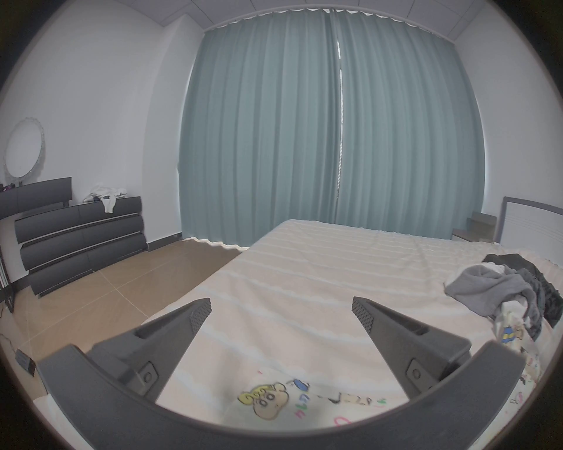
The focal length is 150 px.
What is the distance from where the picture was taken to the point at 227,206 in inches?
57.65

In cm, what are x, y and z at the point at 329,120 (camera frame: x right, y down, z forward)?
(39.1, -83.8, 104.3)

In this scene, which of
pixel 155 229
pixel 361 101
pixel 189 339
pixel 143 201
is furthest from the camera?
pixel 155 229

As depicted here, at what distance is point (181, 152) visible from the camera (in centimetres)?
140.8

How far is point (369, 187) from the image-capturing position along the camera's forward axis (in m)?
1.09

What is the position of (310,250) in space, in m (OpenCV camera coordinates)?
(0.106, 0.090, 0.536)

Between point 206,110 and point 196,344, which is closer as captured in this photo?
point 196,344

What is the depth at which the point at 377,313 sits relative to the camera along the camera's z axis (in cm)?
6.4

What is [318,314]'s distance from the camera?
0.24m

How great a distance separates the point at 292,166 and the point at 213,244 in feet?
3.88

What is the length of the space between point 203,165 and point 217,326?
1.59 meters

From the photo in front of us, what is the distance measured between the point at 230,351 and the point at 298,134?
135.2 centimetres

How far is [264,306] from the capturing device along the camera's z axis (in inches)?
10.00

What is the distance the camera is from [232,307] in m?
0.24

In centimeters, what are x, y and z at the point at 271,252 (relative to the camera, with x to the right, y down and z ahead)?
(-3.2, 9.3, 50.0)

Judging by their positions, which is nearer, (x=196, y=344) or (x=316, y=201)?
(x=196, y=344)

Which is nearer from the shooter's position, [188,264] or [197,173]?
[188,264]

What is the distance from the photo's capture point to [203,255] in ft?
4.41

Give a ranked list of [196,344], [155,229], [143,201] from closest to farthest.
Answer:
[196,344] → [143,201] → [155,229]

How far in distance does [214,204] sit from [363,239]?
1385 millimetres

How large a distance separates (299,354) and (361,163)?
126.6 cm

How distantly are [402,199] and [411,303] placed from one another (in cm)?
114.2

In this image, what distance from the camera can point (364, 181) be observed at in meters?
1.09
